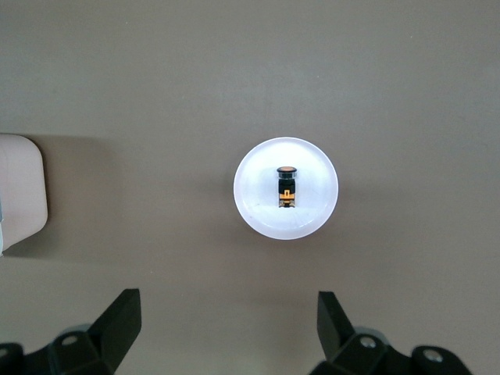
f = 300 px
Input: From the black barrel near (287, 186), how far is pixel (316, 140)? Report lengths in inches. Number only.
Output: 4.0
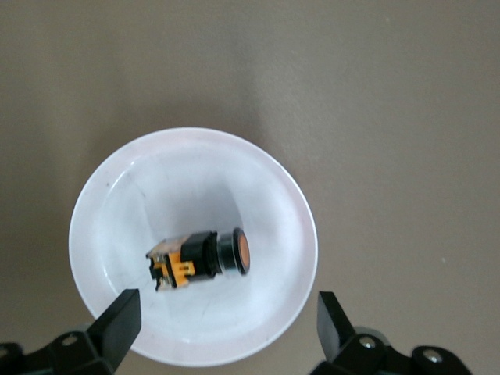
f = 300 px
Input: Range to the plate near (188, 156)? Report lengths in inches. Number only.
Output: 9.1
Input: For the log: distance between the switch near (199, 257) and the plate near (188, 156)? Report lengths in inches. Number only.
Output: 3.0
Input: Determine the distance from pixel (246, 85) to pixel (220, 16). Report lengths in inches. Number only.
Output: 2.1
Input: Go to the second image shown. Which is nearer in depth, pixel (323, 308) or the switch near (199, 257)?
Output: pixel (323, 308)
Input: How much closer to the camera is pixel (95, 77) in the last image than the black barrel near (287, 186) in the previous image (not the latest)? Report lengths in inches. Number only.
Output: 11.5
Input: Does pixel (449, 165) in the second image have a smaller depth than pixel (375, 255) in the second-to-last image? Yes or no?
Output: Yes.
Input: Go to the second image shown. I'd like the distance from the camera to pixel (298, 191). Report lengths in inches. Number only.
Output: 8.6
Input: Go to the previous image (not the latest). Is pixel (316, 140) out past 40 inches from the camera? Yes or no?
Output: No.
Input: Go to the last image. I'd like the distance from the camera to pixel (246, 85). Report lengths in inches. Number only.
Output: 9.0
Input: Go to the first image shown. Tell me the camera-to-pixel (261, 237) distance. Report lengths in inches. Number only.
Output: 22.8
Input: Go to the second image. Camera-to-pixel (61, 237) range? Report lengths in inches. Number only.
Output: 9.6
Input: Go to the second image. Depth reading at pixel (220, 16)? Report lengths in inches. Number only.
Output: 8.7
